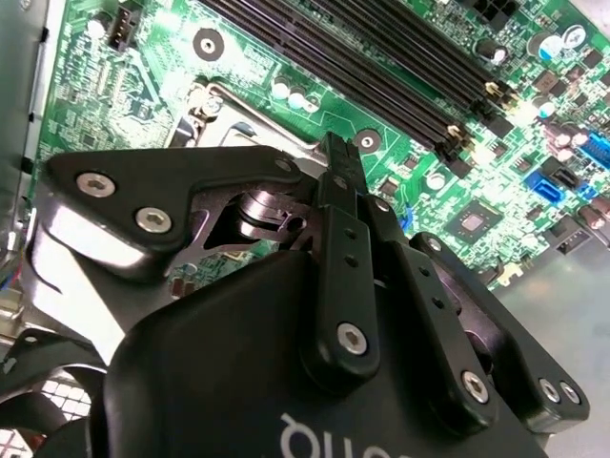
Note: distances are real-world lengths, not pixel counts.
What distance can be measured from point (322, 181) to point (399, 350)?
2.46 inches

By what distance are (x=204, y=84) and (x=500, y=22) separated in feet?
0.360

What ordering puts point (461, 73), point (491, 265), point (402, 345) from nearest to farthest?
1. point (402, 345)
2. point (461, 73)
3. point (491, 265)

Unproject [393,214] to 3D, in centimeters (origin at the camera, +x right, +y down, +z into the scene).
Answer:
(3.2, -0.5, 13.6)

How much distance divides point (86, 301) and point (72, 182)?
0.023 m

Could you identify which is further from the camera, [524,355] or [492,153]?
[492,153]

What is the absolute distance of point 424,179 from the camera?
17.7cm

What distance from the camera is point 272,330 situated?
0.071 meters

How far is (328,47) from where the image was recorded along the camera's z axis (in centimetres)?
13.8

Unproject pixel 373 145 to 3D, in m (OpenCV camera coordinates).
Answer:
(0.031, -0.036, 0.168)

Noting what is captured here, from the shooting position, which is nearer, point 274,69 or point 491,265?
point 274,69

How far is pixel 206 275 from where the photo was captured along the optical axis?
8.68 inches

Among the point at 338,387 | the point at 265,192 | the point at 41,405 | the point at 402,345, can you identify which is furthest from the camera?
the point at 41,405

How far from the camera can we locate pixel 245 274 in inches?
3.20

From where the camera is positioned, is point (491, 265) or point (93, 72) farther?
point (491, 265)

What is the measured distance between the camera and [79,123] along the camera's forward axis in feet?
0.533

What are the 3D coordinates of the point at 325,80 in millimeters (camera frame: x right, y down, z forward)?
(9, -57, 146)

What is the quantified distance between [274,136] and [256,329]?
0.353ft

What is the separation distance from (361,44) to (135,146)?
106mm

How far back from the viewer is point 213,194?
9.6 cm

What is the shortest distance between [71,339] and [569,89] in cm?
24.0

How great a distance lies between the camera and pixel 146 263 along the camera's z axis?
7.1cm

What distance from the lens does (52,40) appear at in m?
0.149
